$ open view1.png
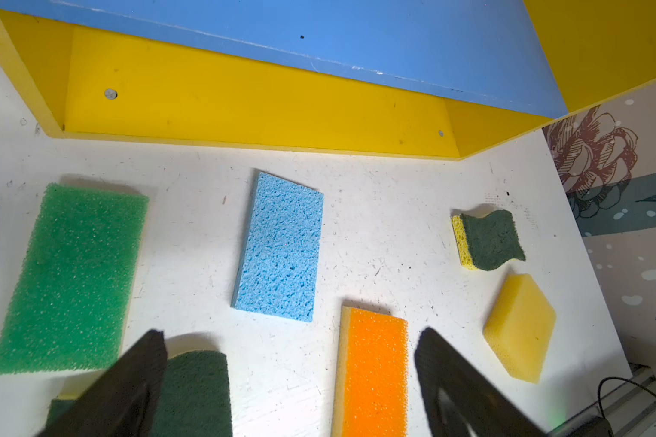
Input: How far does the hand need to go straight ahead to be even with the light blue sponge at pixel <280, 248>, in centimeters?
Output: It's 15.7 centimetres.
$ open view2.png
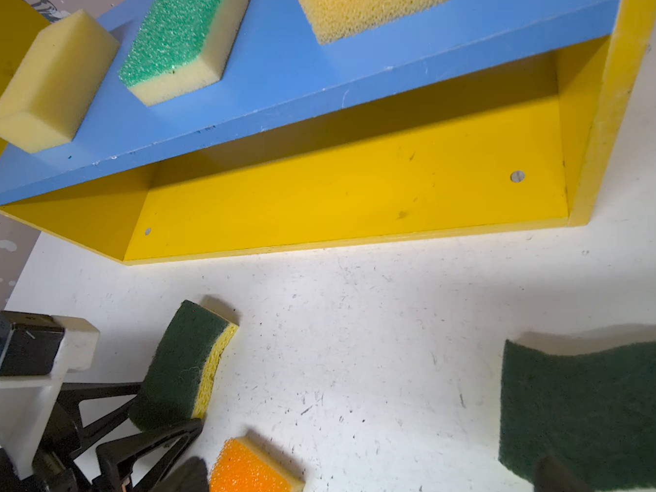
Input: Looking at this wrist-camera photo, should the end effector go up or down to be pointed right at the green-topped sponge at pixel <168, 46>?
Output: Move the hand up.
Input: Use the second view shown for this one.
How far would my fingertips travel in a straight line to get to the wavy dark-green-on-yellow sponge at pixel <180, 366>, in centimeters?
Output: approx 27.3 centimetres
